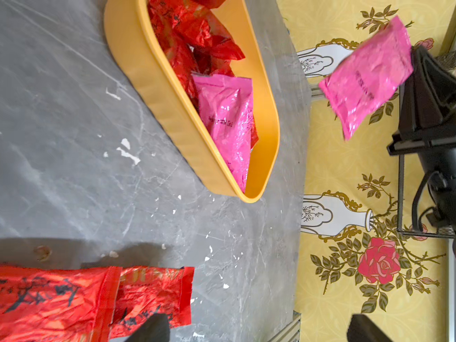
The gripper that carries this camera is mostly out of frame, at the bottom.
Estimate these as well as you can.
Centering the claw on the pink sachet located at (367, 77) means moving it 0.10 m right and 0.09 m up.
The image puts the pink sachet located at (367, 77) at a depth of 0.21 m.
